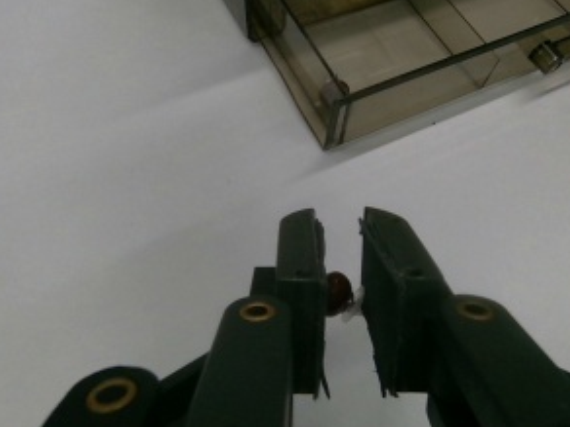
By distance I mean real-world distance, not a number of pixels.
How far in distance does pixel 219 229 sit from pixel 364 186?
0.191 ft

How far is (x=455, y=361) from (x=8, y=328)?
0.142 meters

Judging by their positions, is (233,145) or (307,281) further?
(233,145)

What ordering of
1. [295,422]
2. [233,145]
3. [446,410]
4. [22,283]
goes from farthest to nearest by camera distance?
[233,145] > [22,283] > [295,422] > [446,410]

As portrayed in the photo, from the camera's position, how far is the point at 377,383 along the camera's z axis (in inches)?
5.26

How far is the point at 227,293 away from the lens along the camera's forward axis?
147mm

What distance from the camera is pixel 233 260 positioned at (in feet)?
0.499

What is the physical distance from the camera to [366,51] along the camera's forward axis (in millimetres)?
197

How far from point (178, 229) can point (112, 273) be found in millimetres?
28

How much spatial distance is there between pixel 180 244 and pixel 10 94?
0.106m

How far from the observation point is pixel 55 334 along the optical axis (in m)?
0.140

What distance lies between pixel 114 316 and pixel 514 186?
15.8 centimetres

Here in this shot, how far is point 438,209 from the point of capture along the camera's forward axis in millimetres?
162

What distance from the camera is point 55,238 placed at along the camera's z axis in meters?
0.155

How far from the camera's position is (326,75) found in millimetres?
153

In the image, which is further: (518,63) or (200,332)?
(518,63)

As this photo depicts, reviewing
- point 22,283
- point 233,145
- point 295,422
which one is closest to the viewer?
point 295,422

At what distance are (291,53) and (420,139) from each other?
2.54 inches

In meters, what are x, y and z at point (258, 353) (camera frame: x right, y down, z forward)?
(-0.004, 0.020, 0.060)

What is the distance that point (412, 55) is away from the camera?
0.196 meters

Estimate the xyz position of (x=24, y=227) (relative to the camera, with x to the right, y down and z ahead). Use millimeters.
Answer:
(-96, 5, 157)

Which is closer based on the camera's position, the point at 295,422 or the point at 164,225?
the point at 295,422

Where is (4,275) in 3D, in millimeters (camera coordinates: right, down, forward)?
(-98, 22, 149)
